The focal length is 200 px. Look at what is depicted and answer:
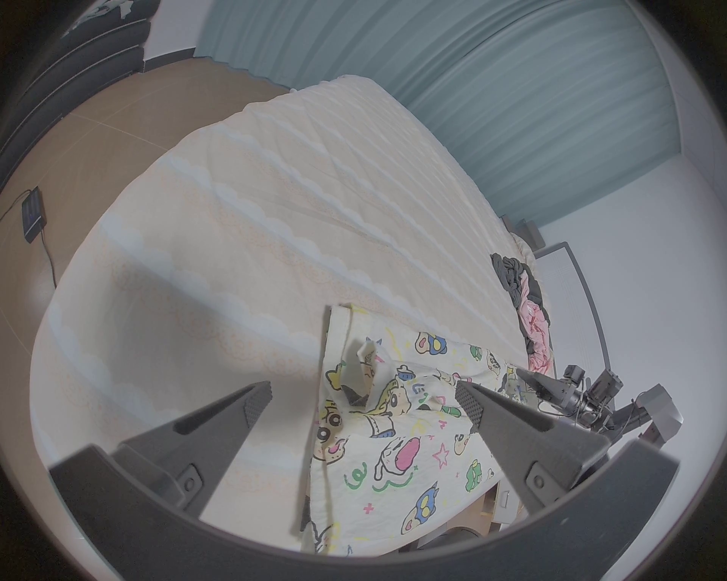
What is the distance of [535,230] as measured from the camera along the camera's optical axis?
1.563m

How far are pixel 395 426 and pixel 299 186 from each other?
23.4cm

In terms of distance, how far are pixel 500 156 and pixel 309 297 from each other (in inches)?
69.34

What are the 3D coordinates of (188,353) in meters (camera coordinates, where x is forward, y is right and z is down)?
(0.086, -0.099, 0.036)

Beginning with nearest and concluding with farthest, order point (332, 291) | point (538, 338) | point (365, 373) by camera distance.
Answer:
point (365, 373), point (332, 291), point (538, 338)

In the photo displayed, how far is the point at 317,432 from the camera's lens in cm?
10.9

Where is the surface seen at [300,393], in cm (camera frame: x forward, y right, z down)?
(11.9, -4.1, 6.9)

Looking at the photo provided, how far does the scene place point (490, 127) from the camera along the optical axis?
94.6cm

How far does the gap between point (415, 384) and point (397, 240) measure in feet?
0.570

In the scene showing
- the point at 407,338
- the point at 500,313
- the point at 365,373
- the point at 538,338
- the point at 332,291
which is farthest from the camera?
the point at 538,338

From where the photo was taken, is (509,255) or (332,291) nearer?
(332,291)

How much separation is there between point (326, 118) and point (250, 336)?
0.362m

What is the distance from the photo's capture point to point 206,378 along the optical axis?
3.46 inches

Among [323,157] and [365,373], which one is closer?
[365,373]

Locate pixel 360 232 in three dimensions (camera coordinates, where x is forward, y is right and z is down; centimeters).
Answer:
(21.1, -0.2, -6.4)

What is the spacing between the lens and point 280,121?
0.199 meters

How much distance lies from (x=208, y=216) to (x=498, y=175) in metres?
1.866

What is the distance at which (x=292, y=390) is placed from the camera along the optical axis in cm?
11.6

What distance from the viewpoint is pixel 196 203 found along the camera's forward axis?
0.113m

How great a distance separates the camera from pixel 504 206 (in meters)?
1.497

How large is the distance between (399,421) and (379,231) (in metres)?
0.199

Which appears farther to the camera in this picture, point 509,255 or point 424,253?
point 509,255

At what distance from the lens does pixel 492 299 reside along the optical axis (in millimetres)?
429
